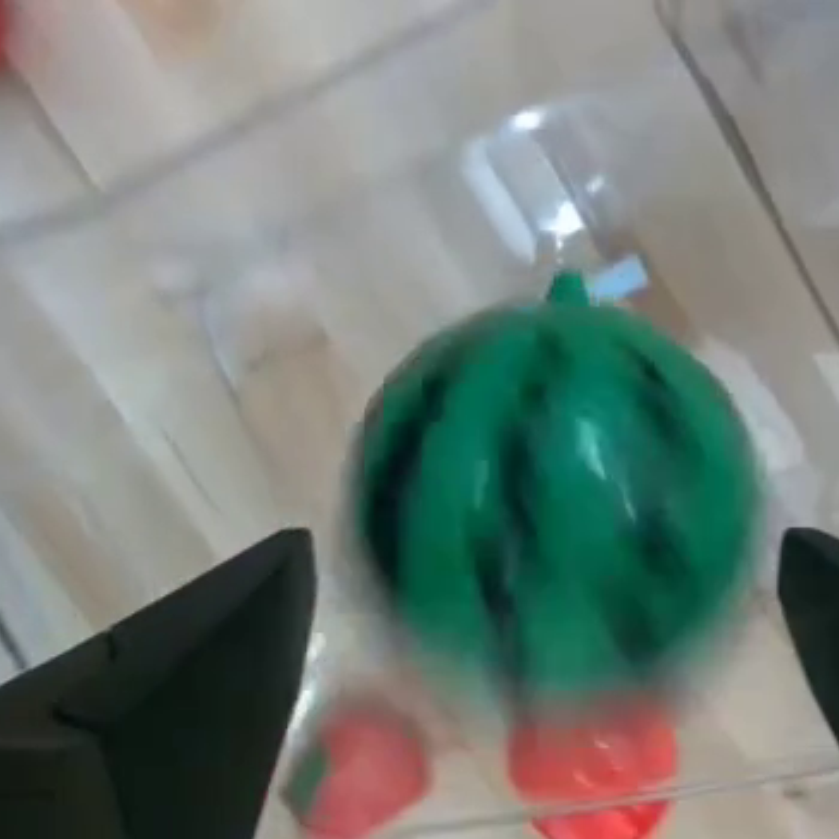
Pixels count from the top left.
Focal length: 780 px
To find the red fruit at pixel (x=363, y=768) in the image after spotting the toy watermelon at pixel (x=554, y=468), should I look left or right?

left

If the toy watermelon were nudged slightly rightward in the image, would it get farther sideways from the red fruit at pixel (x=363, y=768)?

yes

If the lens is focused on the red fruit at pixel (x=363, y=768), should I tell the photographer to turn the focus farther or nearer to sharpen the toy watermelon?

nearer

Viewing this photo on a small screen that starts at the top and scrolls down, which of the toy watermelon or the red fruit at pixel (x=363, y=768) comes into view first?

the toy watermelon

Which would a lidar pulse from the camera bounce back from later: the red fruit at pixel (x=363, y=768) or the toy watermelon?

the red fruit

